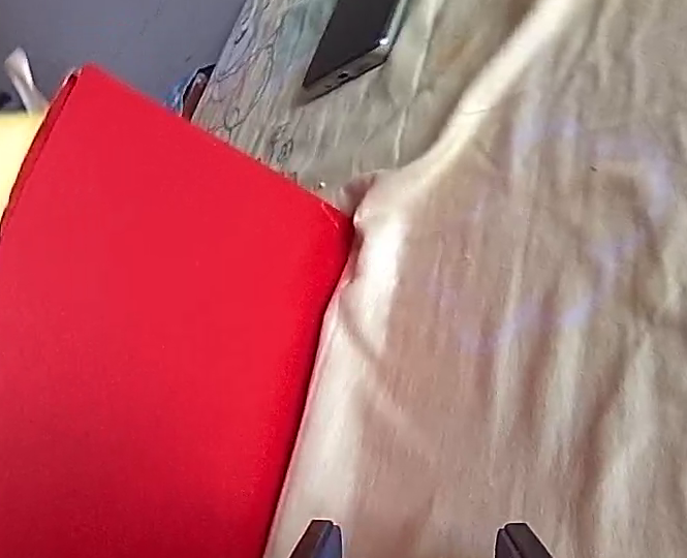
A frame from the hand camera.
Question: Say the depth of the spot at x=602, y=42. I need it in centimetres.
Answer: 23.7

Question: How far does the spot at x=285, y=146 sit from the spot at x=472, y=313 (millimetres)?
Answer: 219

